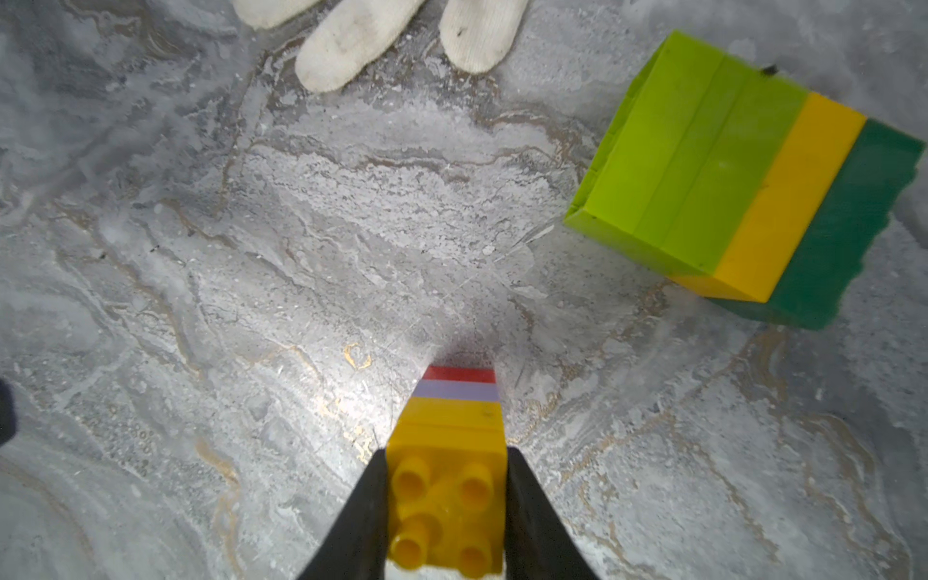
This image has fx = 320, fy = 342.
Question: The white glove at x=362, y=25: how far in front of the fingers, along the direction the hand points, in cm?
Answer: 11.2 centimetres

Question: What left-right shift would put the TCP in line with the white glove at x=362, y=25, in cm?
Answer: 4.0 centimetres to the left

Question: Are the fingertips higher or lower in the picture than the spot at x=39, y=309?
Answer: lower

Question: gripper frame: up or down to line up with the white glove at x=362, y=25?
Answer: up

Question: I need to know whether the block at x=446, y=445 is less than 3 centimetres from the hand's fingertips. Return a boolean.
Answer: true

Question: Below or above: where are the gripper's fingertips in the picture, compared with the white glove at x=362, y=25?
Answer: below

